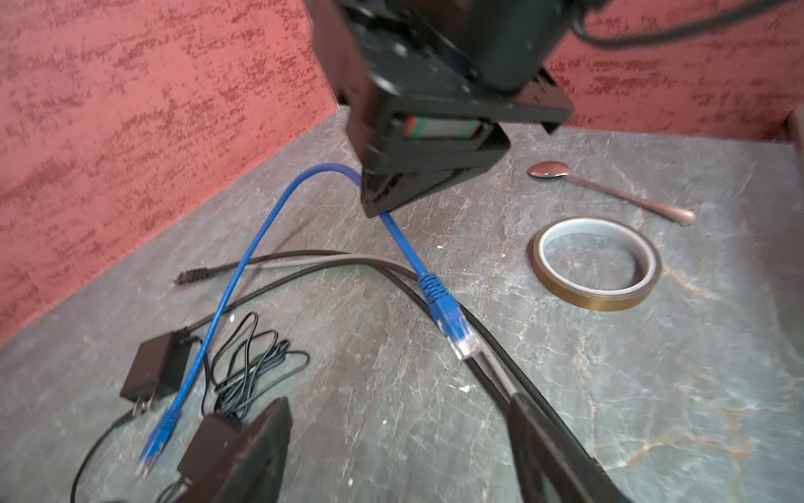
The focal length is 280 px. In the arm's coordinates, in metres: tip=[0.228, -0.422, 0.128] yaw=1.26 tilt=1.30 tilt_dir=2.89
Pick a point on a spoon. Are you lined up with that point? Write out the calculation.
Spoon: at (545, 170)
Going straight down, the gripper lands at: (438, 487)
Offset right in the image ≈ 0.165 m
Offset up in the image ≈ 0.277 m
Image right, in the arm's axes = (cos(yaw), sin(yaw)) = (cos(1.26), sin(1.26)) = (0.306, 0.952)
Image up, in the arm's axes = (-sin(yaw), cos(yaw)) = (-0.952, 0.306)
Move = offset right * image right + offset up * image up = 0.165 * (0.306, 0.952) + 0.277 * (-0.952, 0.306) = (-0.213, 0.242) m
Goal = tip + move = (0.228, -0.422) + (-0.213, 0.242) = (0.015, -0.180) m
Distance to move = sqrt((-0.213)^2 + 0.242^2) = 0.322 m
Lined up (within 0.02 m)? 0.322 >= 0.02, so no
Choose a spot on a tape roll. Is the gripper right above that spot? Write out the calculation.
Tape roll: at (593, 299)
Going straight down, the gripper lands at: (438, 487)
Offset right in the image ≈ 0.133 m
Offset up in the image ≈ 0.099 m
Image right, in the arm's axes = (cos(yaw), sin(yaw)) = (cos(1.26), sin(1.26)) = (0.306, 0.952)
Image up, in the arm's axes = (-sin(yaw), cos(yaw)) = (-0.952, 0.306)
Move = offset right * image right + offset up * image up = 0.133 * (0.306, 0.952) + 0.099 * (-0.952, 0.306) = (-0.054, 0.157) m
Goal = tip + move = (0.228, -0.422) + (-0.054, 0.157) = (0.174, -0.265) m
Distance to move = sqrt((-0.054)^2 + 0.157^2) = 0.166 m
Lined up (within 0.02 m)? 0.166 >= 0.02, so no
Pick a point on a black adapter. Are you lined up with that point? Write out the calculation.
Black adapter: at (155, 376)
Going straight down, the gripper lands at: (438, 487)
Offset right in the image ≈ -0.232 m
Offset up in the image ≈ 0.078 m
Image right, in the arm's axes = (cos(yaw), sin(yaw)) = (cos(1.26), sin(1.26)) = (0.306, 0.952)
Image up, in the arm's axes = (-sin(yaw), cos(yaw)) = (-0.952, 0.306)
Move = offset right * image right + offset up * image up = -0.232 * (0.306, 0.952) + 0.078 * (-0.952, 0.306) = (-0.145, -0.197) m
Goal = tip + move = (0.228, -0.422) + (-0.145, -0.197) = (0.083, -0.619) m
Distance to move = sqrt((-0.145)^2 + (-0.197)^2) = 0.245 m
Lined up (within 0.02 m)? 0.245 >= 0.02, so no
